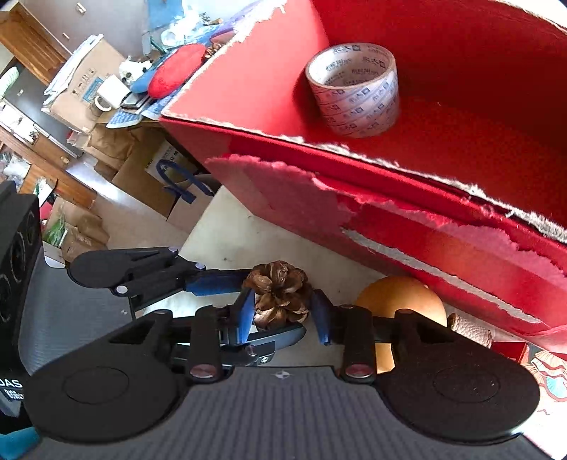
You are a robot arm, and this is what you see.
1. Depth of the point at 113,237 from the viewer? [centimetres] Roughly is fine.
Approximately 167 centimeters
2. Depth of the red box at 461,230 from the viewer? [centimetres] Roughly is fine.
Approximately 7 centimeters
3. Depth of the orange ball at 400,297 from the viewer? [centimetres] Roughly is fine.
Approximately 12 centimeters
